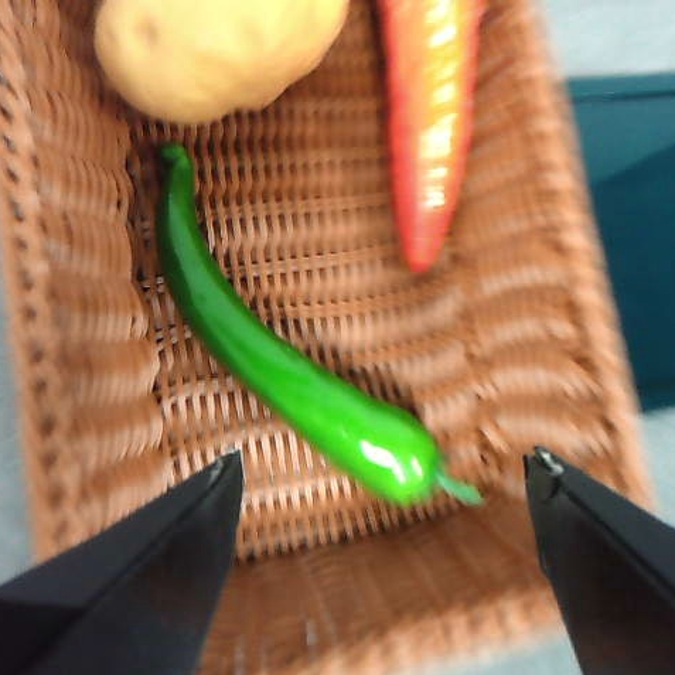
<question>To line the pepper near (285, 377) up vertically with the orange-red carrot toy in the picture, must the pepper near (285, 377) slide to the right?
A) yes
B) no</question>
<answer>A</answer>
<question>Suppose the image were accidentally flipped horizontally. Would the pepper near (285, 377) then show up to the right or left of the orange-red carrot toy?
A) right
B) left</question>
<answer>A</answer>
